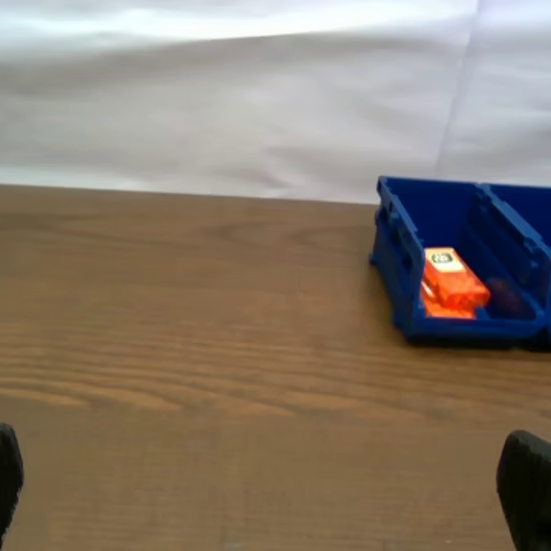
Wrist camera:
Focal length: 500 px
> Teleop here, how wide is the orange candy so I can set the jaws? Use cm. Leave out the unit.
4.5
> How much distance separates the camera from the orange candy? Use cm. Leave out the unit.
38.5
